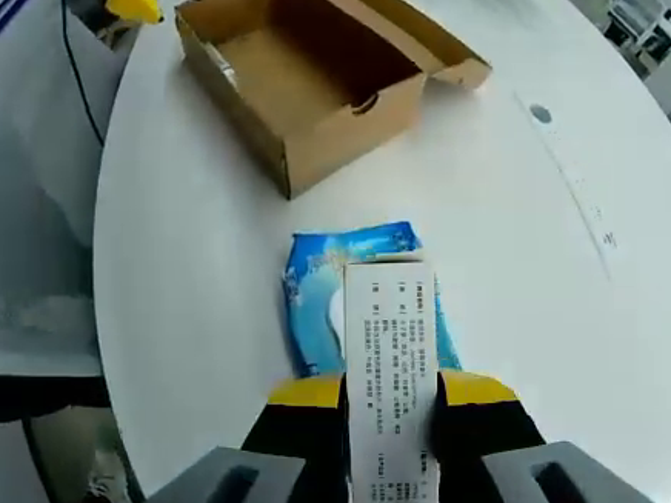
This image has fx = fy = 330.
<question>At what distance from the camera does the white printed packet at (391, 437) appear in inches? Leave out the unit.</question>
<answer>3.4</answer>
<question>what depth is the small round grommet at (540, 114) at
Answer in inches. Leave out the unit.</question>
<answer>14.7</answer>
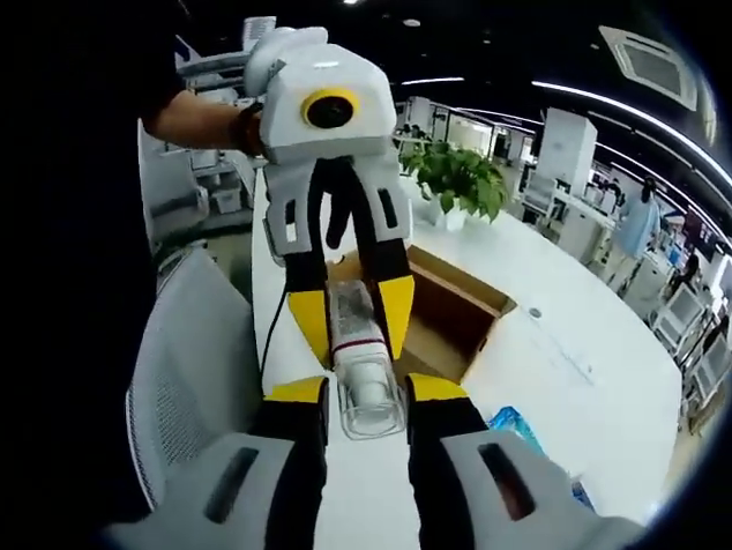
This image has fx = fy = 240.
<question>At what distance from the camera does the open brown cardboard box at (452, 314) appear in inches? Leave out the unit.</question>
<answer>16.0</answer>
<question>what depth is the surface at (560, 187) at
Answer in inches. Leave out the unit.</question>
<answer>114.8</answer>
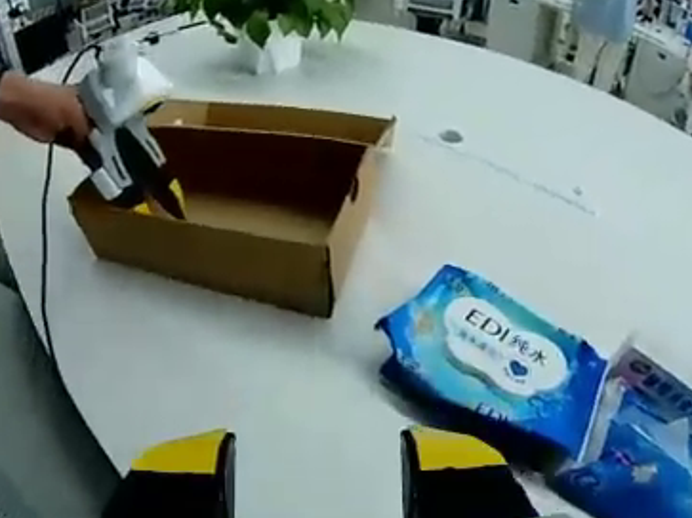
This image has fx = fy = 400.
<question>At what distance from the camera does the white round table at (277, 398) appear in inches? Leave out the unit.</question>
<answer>11.7</answer>
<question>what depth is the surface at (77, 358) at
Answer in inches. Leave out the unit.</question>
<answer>12.3</answer>
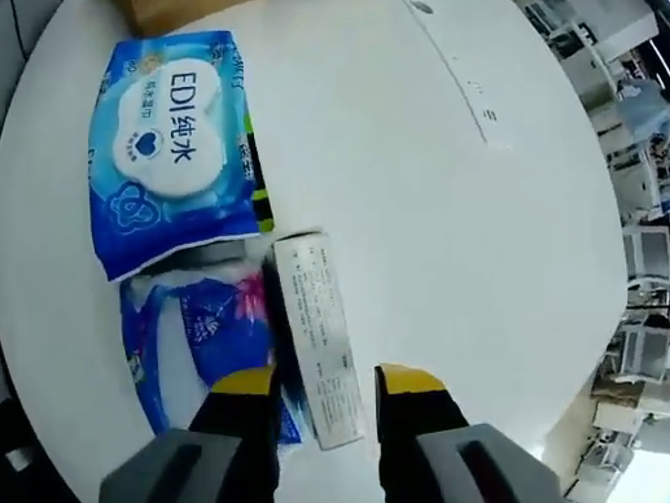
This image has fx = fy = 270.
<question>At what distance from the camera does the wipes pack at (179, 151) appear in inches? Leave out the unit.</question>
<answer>5.3</answer>
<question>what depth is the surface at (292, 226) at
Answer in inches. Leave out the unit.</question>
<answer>7.4</answer>
